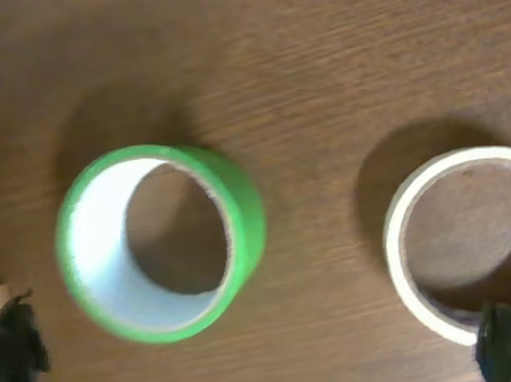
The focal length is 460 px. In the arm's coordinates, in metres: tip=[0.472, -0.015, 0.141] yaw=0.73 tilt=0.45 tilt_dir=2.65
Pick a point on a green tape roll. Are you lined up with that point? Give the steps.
Green tape roll: at (152, 316)
Spot straight below the gripper: (311, 225)
Error right in the image: about -0.075 m
Error up in the image: about -0.042 m
Image right, in the arm's axes = (cos(yaw), sin(yaw)) = (cos(0.73), sin(0.73)) = (0.745, 0.667)
Image up, in the arm's axes = (-sin(yaw), cos(yaw)) = (-0.667, 0.745)
Move = error right * image right + error up * image up = -0.075 * (0.745, 0.667) + (-0.042) * (-0.667, 0.745) = (-0.028, -0.081) m
Target = tip + move = (0.472, -0.015) + (-0.028, -0.081) = (0.444, -0.096) m
Distance to move = sqrt((-0.028)^2 + (-0.081)^2) = 0.086 m
Lined up (within 0.02 m)? 0.086 >= 0.02, so no
